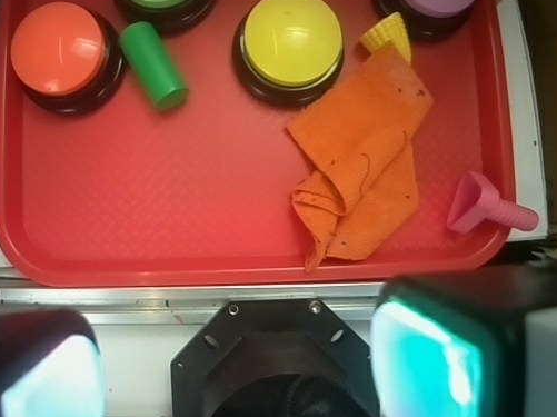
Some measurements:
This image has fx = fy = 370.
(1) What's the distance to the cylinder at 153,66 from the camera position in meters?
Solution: Maybe 0.252 metres.
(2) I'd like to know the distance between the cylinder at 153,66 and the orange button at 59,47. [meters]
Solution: Estimated: 0.071 metres.
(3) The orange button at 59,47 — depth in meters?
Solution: Roughly 0.242 metres.
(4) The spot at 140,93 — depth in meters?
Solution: I'd say 0.276 metres.
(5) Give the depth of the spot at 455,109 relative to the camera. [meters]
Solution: The spot at 455,109 sits about 0.304 metres away.
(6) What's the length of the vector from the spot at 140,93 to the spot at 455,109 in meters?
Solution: Around 0.253 metres, point to point.
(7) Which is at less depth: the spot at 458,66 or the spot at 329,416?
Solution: It's the spot at 329,416.
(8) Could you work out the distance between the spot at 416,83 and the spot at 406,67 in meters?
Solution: Best guess: 0.014 metres.
